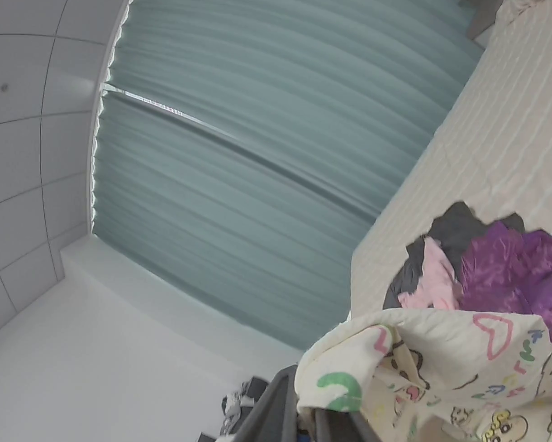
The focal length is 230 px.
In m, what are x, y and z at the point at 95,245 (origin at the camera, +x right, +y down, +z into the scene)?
(-2.025, 0.222, 2.268)

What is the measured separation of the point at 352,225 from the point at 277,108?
3.052 ft

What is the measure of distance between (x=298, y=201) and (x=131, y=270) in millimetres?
1879

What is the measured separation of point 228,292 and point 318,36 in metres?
2.113

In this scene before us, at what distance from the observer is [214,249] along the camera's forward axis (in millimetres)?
1972

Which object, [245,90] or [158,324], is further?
[158,324]

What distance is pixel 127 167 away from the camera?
1.921m

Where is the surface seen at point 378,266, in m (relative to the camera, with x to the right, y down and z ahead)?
(0.447, 0.192, 0.952)

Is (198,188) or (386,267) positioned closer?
(386,267)

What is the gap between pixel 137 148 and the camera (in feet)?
5.982

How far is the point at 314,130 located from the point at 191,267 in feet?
5.205

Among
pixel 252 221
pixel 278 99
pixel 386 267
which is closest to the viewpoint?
pixel 386 267

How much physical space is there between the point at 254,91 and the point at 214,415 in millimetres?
2574

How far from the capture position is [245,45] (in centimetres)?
134.8

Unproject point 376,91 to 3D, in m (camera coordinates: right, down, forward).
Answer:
(0.583, -0.794, 1.253)

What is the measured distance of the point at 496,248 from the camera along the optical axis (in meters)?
0.309

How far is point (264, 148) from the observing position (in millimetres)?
1550

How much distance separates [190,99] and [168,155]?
1.519 feet

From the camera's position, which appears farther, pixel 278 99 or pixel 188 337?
pixel 188 337

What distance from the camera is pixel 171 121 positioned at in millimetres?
1664

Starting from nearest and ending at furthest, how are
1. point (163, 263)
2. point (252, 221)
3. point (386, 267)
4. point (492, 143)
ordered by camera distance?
point (492, 143) < point (386, 267) < point (252, 221) < point (163, 263)

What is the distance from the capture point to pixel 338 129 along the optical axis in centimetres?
139.7

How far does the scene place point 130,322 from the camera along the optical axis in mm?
1991
